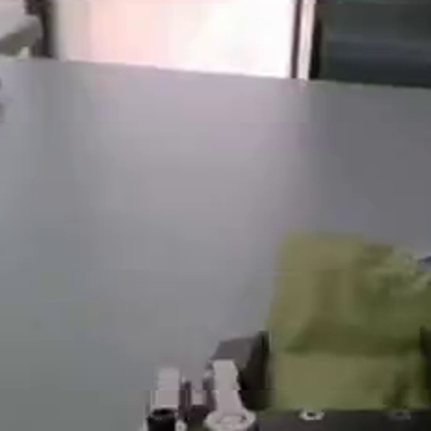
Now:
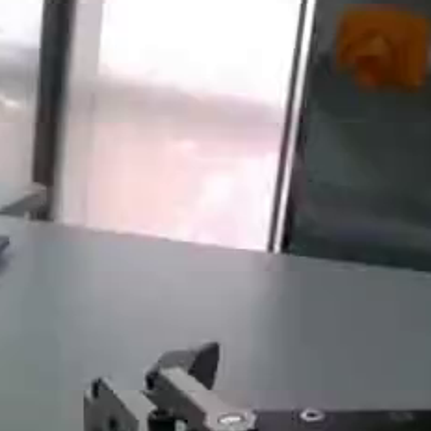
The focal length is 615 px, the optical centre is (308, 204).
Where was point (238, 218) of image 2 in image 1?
[254, 41]
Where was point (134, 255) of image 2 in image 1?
[151, 92]
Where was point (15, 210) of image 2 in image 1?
[6, 48]
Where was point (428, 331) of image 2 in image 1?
out of view
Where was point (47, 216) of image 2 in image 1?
[46, 52]
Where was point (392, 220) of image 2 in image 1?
[430, 35]
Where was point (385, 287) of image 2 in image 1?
out of view
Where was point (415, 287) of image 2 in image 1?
out of view
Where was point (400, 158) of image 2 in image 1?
out of view
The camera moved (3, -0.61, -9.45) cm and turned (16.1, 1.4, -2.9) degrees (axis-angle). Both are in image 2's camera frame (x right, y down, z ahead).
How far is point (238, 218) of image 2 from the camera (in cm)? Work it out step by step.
In image 1: (254, 41)
Lens distortion: small
Corrected for the turn = (254, 41) rotated by (-16.1, -1.4, 2.9) degrees = (245, 214)
Parallax in x = 245 - 238 = 7 px, too small to triangulate
Depth ≈ 181.7 cm
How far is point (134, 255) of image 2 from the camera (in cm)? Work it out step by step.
In image 1: (151, 92)
Lens distortion: small
Corrected for the turn = (151, 92) rotated by (-16.1, -1.4, 2.9) degrees = (138, 258)
Parallax in x = 138 - 134 = 4 px, too small to triangulate
Depth ≈ 60.2 cm
